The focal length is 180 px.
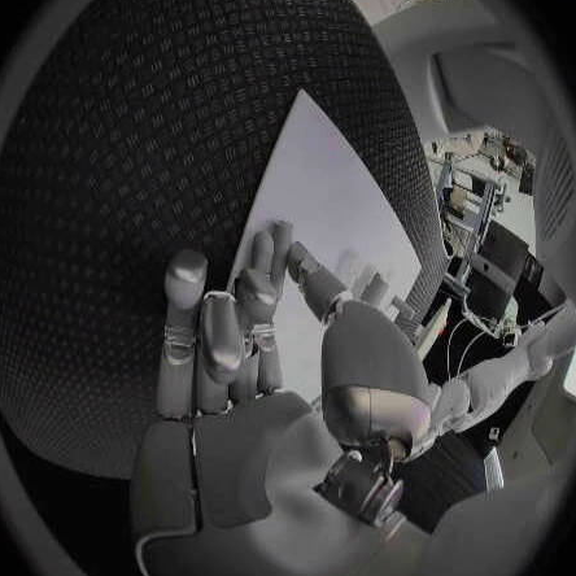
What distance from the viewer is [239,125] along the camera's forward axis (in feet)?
0.304

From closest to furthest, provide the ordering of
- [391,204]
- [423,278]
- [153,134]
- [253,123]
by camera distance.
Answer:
[153,134]
[253,123]
[391,204]
[423,278]

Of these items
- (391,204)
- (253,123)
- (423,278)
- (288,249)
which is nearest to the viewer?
(253,123)

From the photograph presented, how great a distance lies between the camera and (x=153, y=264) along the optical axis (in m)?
0.102

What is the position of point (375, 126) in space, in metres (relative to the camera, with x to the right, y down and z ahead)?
(0.087, -0.127, 0.131)

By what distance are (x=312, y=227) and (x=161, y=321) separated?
14.3 centimetres

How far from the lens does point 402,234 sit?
22.6cm

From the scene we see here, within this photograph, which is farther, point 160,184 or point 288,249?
point 288,249

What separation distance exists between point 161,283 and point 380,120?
233mm

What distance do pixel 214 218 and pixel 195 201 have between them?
0.055 ft

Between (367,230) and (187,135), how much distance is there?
184mm

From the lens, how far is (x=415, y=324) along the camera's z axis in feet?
1.798

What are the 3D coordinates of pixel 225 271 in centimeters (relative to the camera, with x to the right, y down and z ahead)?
(-4.9, -1.0, 13.0)

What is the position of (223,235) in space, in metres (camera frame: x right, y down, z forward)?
(-0.047, -0.031, 0.119)

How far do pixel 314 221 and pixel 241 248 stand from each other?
64 millimetres

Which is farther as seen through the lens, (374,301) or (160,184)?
(374,301)

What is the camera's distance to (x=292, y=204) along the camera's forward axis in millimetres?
129

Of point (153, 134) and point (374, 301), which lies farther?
point (374, 301)

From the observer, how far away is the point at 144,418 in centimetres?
14.7

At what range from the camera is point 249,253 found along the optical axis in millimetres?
129

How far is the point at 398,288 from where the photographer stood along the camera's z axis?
29.7cm

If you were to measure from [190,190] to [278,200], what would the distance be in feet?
0.205

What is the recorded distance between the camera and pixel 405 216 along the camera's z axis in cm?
21.4
